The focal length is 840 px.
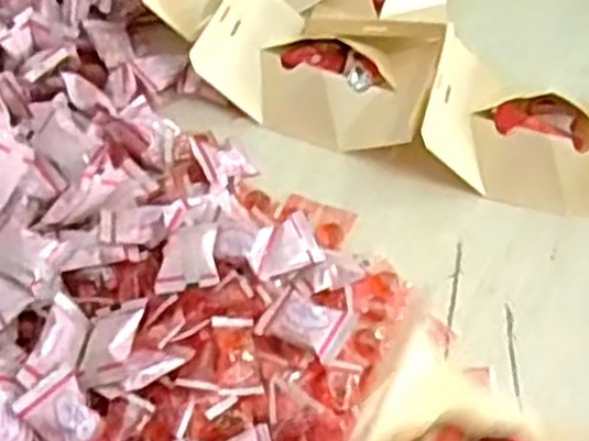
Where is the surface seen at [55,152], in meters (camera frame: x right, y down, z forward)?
(-0.180, -0.052, 0.648)

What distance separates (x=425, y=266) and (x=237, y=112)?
21.1cm

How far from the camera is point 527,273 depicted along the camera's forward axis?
0.661 meters

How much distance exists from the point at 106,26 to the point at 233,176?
19.4cm

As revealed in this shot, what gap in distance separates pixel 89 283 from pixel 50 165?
9.1 centimetres

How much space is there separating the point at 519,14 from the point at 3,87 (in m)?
0.475

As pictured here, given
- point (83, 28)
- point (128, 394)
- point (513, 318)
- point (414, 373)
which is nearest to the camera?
point (414, 373)

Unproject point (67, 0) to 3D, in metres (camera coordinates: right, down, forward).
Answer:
(-0.200, -0.195, 0.752)

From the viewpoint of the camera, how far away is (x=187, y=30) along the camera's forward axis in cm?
73.3

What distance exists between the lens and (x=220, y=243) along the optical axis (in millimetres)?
621

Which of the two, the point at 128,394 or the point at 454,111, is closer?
the point at 128,394

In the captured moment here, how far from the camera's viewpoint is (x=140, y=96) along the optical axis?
0.723 metres

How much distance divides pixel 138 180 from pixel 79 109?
8.8cm

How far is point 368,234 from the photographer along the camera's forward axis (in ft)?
2.206

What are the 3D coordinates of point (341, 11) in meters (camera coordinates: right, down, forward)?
(0.044, -0.194, 0.775)

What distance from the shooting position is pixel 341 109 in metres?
0.713

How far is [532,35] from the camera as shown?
0.790m

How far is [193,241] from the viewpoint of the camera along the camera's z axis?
0.601m

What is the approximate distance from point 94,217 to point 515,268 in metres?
0.327

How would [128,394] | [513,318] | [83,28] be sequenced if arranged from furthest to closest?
[83,28], [513,318], [128,394]

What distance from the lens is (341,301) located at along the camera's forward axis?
0.629 m

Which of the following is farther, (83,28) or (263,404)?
(83,28)

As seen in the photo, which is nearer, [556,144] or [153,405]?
[153,405]
